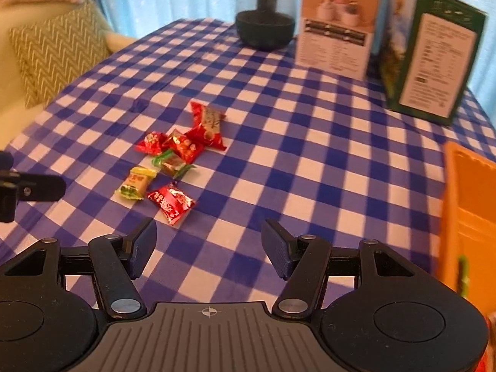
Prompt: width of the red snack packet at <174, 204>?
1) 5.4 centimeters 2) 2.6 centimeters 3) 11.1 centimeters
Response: 2) 2.6 centimeters

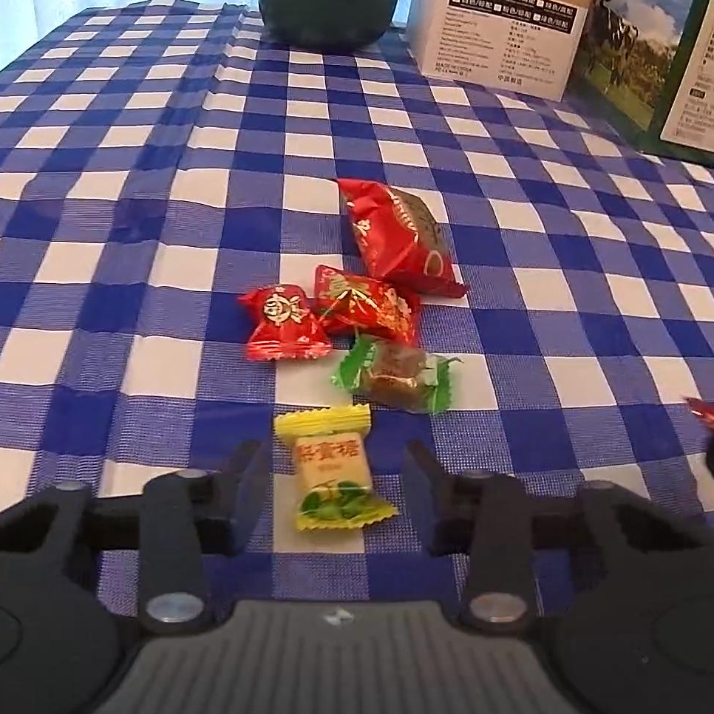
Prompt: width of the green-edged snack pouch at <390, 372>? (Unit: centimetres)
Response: 2.3 centimeters

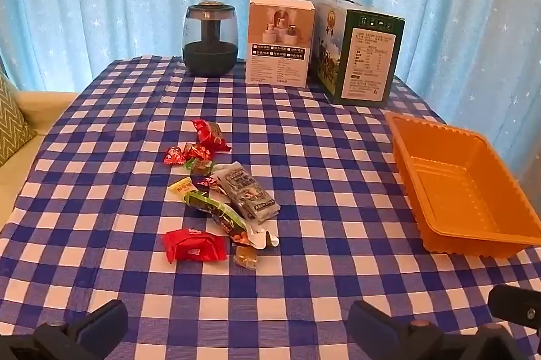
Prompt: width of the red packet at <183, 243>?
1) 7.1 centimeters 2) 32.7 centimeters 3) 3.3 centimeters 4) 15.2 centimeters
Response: 3) 3.3 centimeters

